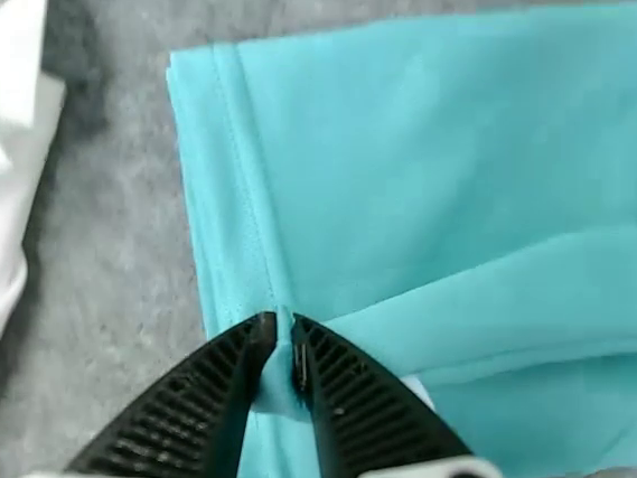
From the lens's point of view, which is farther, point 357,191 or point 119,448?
point 357,191

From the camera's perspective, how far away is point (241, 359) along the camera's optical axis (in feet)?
0.356

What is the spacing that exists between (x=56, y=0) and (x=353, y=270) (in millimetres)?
125

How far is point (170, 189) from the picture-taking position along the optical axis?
16.4cm

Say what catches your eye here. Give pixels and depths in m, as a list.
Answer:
- turquoise shirt (437, 196): 0.143 m

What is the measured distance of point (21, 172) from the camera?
143mm

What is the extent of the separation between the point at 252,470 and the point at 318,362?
0.064 meters

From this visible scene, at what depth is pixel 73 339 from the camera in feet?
0.548

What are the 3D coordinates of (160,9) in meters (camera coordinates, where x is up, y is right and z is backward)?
(0.072, -0.050, -0.160)

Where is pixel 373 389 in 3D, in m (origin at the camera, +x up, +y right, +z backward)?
(-0.029, 0.011, -0.099)

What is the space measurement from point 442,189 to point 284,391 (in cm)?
6.9

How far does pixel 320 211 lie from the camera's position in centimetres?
14.3

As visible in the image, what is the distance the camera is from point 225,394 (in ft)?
0.319

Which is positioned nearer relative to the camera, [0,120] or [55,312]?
[0,120]

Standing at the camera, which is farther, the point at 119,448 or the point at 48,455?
the point at 48,455

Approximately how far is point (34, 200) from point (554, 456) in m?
0.181

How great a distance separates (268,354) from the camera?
0.120m

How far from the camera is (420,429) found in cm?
8.9
